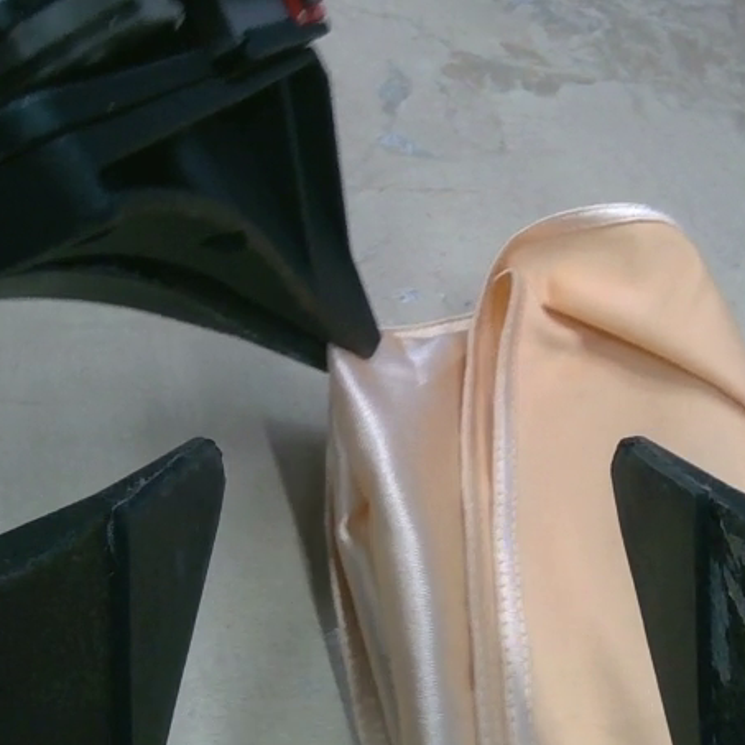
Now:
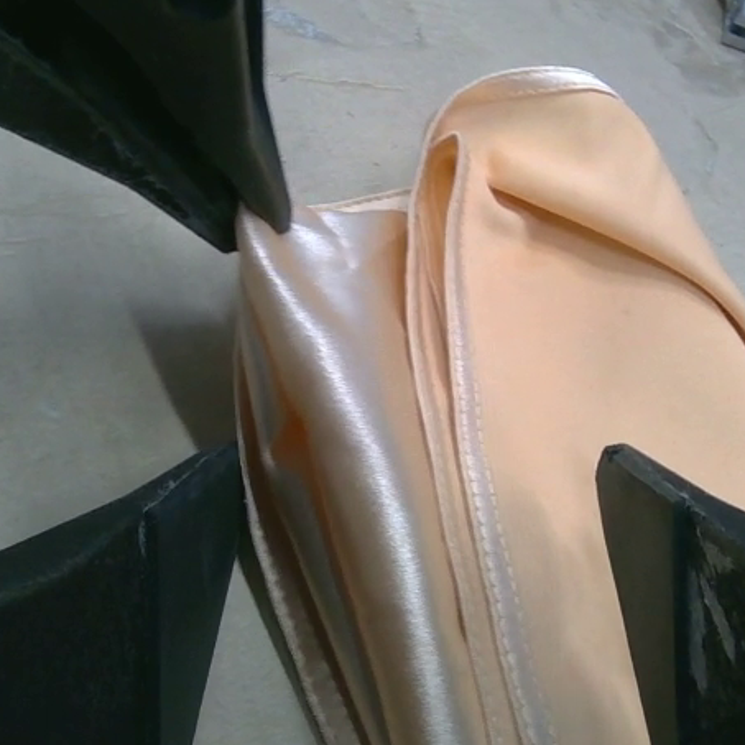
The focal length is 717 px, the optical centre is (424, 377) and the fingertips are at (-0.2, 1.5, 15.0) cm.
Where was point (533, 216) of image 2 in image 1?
[588, 331]
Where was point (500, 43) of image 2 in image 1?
[576, 142]
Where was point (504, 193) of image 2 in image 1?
[560, 313]
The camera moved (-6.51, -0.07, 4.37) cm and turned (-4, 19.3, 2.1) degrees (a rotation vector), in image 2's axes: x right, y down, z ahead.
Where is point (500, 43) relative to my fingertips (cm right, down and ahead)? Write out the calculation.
Same point in image 1: (576, 142)
Lens distortion: small
Without the rotation = (576, 142) rotated by (4, -19.3, -2.1) degrees = (323, 87)
Parallax in x = 323 - 500 = -177 px
Pixels from centre = 323 - 424 = -101 px
Depth = (focal length * move right - pixels from centre * move ahead) / parallax = (717 * (-6.51) - (-101) * 4.37) / (-177) = (-4667.67 - (-441.37)) / (-177) = -4226.3 / (-177) = 23.9 cm
Right of the camera = (x - centre x) * depth / focal length = (500 - 424) * 23.9 / 717 = 2.5 cm
Down from the camera = (y - centre y) * depth / focal length = (43 - 377) * 23.9 / 717 = -11.1 cm
Offset = (right, down, depth) - fingertips = (2.5, -11.1, 23.9) - (-0.2, 1.5, 15.0) = (2.7, -12.6, 8.9) cm
Is that point where the fingertips would close? no
